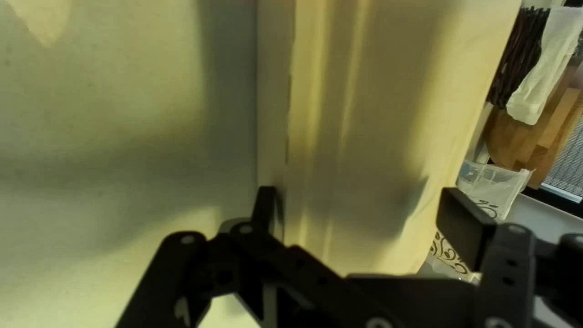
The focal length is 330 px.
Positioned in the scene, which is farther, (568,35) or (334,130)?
(568,35)

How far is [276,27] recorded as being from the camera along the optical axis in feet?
0.356

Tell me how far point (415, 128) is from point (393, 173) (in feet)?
0.062

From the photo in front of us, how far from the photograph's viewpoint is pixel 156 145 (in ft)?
0.413

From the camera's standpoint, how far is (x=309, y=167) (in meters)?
0.120

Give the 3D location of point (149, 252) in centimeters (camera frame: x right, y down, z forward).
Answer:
(-6.2, 3.8, 14.4)

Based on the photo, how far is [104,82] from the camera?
0.339 feet

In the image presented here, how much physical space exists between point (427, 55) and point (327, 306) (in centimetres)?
7.5

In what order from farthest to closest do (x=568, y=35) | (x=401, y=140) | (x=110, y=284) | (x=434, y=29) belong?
(x=568, y=35)
(x=110, y=284)
(x=401, y=140)
(x=434, y=29)

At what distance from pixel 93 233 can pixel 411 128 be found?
11.8cm

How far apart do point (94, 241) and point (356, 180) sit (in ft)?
0.324

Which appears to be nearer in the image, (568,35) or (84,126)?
(84,126)

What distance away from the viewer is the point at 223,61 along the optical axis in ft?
0.439

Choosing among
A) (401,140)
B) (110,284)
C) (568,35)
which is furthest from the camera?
(568,35)

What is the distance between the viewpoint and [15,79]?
0.087 meters

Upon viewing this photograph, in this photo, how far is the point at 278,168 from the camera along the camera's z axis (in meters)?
0.130

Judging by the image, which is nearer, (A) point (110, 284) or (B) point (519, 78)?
(A) point (110, 284)

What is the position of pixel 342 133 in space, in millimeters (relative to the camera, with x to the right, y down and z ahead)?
(17, -11, 112)

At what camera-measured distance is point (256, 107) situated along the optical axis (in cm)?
15.8

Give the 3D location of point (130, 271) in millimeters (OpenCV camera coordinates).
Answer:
(-68, 45, 141)

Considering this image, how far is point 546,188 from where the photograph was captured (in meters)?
0.992

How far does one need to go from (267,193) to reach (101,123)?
0.068 m

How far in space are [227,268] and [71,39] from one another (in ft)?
0.272
